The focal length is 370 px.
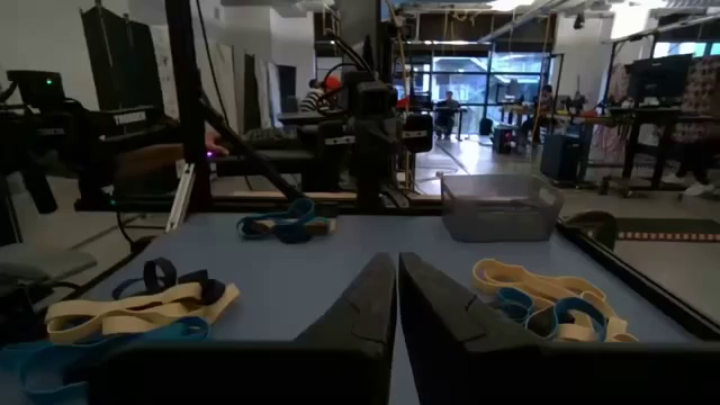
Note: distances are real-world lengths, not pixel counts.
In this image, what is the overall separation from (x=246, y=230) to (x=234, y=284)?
8.01 inches

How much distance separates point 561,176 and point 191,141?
477.0 cm

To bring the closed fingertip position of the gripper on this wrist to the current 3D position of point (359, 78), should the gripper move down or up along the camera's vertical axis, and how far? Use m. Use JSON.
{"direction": "up", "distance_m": 0.240}

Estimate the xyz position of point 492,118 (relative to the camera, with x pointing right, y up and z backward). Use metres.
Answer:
(1.831, 1.220, -5.187)

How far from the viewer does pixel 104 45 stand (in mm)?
2231

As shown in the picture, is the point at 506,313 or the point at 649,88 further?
the point at 649,88

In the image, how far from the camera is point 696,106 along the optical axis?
364.2 centimetres

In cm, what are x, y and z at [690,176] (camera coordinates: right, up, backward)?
(361.6, 31.6, -400.5)

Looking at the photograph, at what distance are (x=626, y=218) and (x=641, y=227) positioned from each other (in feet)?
0.755

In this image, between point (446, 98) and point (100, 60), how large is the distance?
4.066 meters

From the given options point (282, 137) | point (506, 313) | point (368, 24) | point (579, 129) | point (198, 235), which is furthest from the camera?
point (579, 129)

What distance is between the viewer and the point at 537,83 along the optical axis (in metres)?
5.090

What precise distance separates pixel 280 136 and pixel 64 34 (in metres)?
2.458

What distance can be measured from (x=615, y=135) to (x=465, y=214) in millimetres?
4904

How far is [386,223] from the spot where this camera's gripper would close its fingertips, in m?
0.616

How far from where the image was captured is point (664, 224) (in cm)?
320.0

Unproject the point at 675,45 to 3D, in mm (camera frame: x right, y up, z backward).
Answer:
(3930, 2002, -4563)

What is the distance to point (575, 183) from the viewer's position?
4446 mm

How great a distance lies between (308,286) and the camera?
487 millimetres

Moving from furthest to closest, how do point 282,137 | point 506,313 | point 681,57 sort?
point 681,57, point 282,137, point 506,313

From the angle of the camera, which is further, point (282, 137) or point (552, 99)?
point (552, 99)

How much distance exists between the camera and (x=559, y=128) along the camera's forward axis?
192.92 inches

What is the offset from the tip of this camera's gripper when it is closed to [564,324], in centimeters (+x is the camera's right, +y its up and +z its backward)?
(18.4, -9.7, -24.2)

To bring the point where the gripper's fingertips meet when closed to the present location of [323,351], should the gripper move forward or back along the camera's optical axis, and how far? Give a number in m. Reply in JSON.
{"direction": "back", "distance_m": 0.074}

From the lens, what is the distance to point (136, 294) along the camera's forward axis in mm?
449

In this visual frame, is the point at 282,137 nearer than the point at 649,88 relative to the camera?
Yes

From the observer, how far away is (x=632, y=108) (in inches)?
153.17
